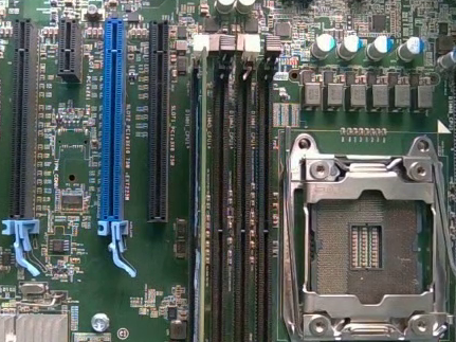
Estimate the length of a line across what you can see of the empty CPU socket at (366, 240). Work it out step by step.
True span ≈ 8.4 cm
Edge pixels: (366, 156), (366, 340)
Span in pixels = 340 - 156 = 184 px
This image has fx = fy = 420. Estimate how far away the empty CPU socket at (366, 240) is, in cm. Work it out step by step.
Distance from the camera = focal length · true span / span in pixels = 420 · 8.4 / 184 = 19.2 cm
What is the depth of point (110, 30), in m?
0.19
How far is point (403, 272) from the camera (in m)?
0.19
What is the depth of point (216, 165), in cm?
19.2
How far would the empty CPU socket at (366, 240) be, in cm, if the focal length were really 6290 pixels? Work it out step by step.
Distance from the camera = focal length · true span / span in pixels = 6290 · 8.4 / 184 = 287.2 cm
